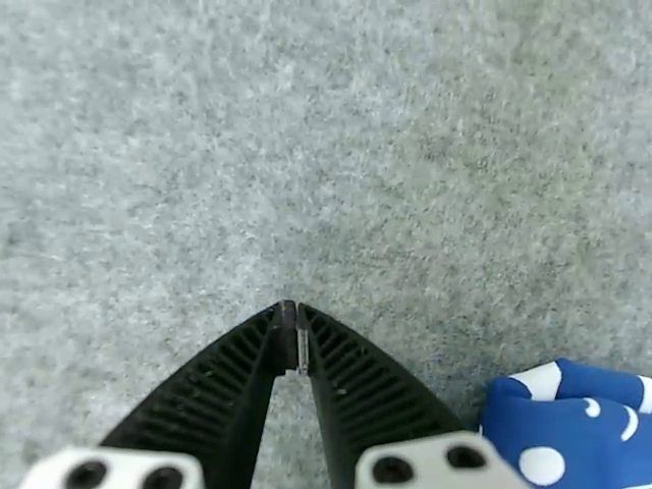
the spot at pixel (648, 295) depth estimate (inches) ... 6.0
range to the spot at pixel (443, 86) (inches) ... 5.4
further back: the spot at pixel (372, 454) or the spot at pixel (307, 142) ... spot at pixel (307, 142)
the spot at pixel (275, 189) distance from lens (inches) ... 5.3
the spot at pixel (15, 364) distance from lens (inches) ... 5.2
